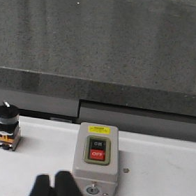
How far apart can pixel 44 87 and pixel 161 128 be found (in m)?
0.206

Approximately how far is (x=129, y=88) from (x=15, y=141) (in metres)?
0.192

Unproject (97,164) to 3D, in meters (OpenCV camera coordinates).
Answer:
(-0.001, 0.086, 0.446)

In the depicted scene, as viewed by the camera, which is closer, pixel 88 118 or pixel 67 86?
pixel 67 86

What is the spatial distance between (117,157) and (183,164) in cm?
13.0

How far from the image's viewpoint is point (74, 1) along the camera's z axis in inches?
33.02

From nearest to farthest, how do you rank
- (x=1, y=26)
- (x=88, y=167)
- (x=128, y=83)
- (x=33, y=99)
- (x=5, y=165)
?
1. (x=88, y=167)
2. (x=5, y=165)
3. (x=128, y=83)
4. (x=33, y=99)
5. (x=1, y=26)

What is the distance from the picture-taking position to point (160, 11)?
0.838 meters

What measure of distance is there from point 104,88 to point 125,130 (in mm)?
99

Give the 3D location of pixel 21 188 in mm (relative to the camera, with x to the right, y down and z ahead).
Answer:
(-104, 123, 457)

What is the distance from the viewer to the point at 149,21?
0.772m

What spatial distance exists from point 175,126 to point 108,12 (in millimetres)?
337

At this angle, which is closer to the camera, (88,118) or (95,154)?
(95,154)

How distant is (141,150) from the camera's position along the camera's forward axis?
1.828 ft

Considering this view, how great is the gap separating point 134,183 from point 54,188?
0.414 m

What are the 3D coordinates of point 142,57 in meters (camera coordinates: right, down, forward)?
(0.077, -0.071, 0.622)

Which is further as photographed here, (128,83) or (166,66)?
(166,66)

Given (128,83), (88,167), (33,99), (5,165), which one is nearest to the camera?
(88,167)

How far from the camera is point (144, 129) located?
595 millimetres

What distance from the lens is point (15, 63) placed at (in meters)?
0.550

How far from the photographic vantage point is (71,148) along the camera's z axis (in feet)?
1.767

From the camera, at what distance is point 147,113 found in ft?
1.891

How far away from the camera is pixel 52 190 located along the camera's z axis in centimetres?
9.7
